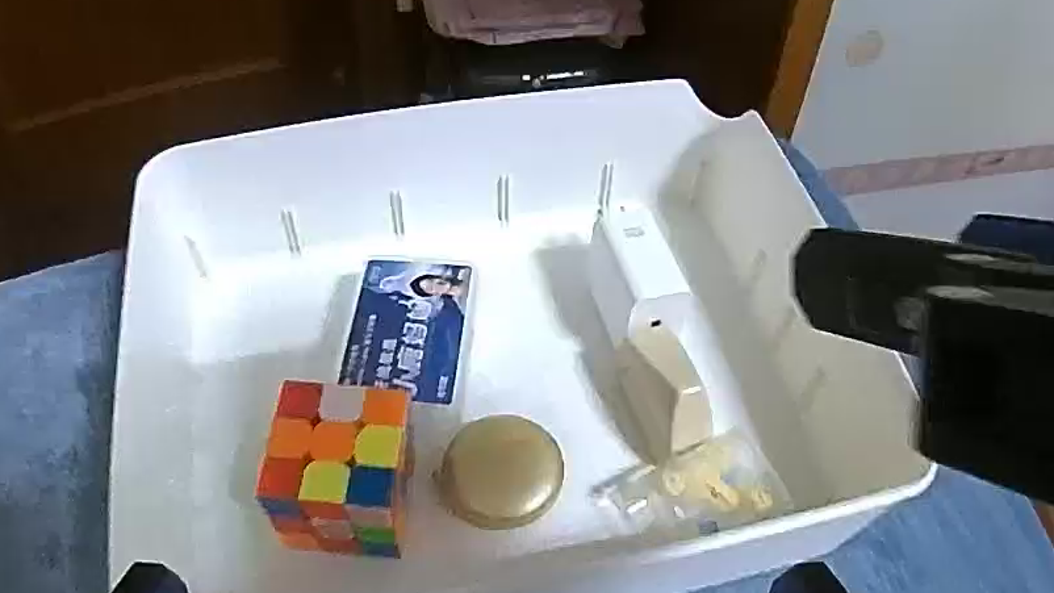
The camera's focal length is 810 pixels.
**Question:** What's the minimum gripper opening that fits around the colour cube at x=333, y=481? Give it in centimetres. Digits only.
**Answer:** 5.7

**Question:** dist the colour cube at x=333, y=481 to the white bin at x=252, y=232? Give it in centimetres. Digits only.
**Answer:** 16.9

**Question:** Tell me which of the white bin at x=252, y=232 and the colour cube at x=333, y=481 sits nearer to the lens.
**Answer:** colour cube

